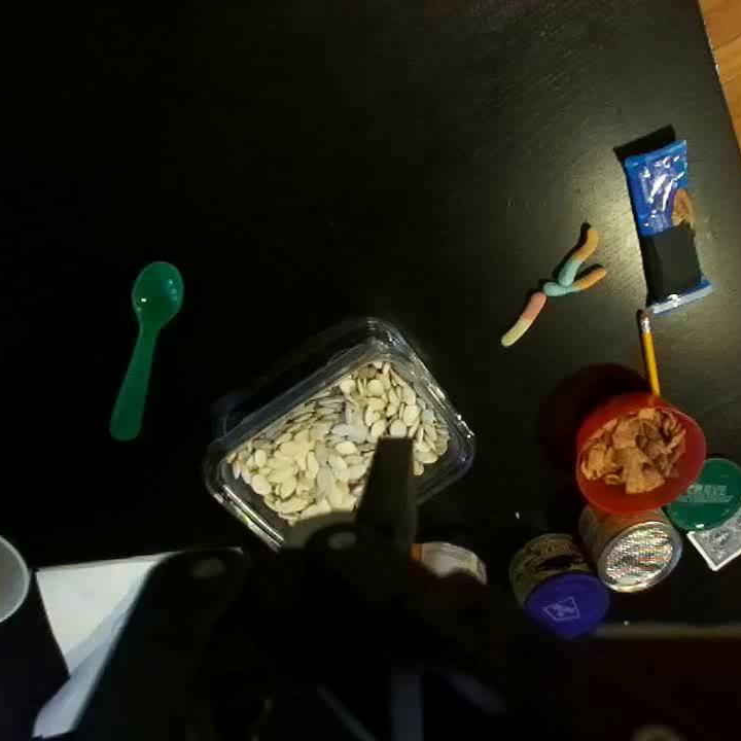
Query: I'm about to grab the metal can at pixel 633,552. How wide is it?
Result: Roughly 8.9 cm
